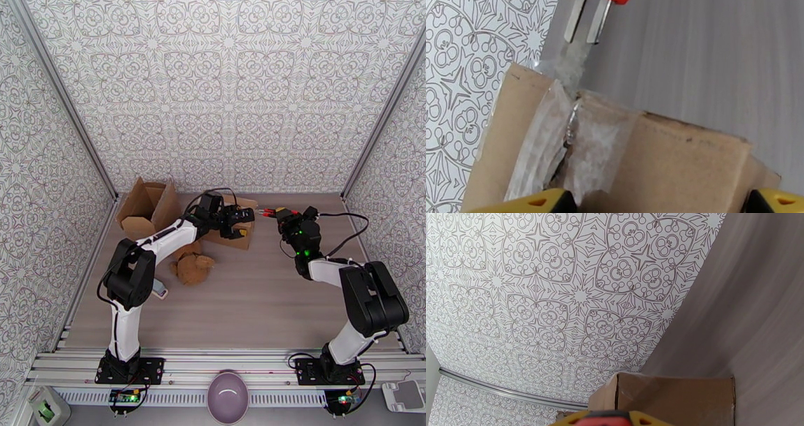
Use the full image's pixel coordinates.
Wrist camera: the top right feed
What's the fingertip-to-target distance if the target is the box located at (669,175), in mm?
16 millimeters from the fingertips.
